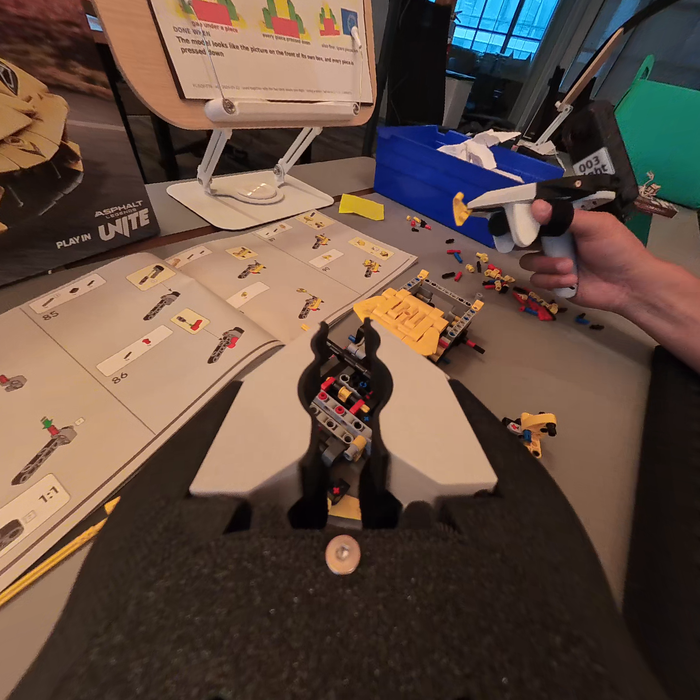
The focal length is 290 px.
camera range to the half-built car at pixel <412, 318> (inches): 8.8
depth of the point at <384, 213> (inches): 20.5
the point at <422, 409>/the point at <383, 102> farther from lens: point at <383, 102>
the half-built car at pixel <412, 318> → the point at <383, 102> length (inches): 164.8
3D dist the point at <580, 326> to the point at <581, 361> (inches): 3.0
